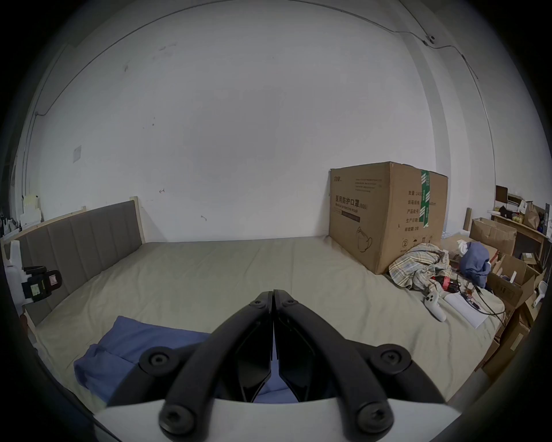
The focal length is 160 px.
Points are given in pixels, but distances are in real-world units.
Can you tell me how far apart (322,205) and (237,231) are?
644mm

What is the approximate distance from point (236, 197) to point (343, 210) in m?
0.709

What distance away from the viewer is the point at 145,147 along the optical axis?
0.918 m

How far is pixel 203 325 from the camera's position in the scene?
0.389 metres

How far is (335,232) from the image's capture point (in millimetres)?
1085

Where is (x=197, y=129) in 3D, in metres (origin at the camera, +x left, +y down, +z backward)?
(0.550, -0.647, -0.945)

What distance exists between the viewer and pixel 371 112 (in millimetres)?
1006

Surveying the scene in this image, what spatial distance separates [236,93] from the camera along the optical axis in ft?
2.972

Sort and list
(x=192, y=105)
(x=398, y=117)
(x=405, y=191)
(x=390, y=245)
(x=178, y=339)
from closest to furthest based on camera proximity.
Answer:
(x=178, y=339) → (x=405, y=191) → (x=390, y=245) → (x=192, y=105) → (x=398, y=117)

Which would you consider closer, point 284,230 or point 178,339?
point 178,339

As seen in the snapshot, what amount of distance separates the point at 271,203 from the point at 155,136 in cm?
104.5

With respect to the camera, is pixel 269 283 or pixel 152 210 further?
pixel 152 210

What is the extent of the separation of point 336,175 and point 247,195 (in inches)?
24.40

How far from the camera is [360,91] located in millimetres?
953

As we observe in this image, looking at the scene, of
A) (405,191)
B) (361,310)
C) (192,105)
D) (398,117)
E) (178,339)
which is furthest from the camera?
(398,117)

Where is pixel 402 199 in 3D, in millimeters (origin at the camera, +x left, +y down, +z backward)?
(-535, -94, -552)

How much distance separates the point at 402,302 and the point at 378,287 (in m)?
0.122

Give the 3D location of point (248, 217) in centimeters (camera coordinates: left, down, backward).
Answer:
(19.4, -2.5, -112.8)

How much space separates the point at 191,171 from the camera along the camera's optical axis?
1.013 metres

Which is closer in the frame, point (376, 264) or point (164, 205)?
point (376, 264)

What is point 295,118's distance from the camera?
0.993 metres

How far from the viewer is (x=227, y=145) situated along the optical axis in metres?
1.000

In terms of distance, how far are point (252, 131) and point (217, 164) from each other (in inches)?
12.83
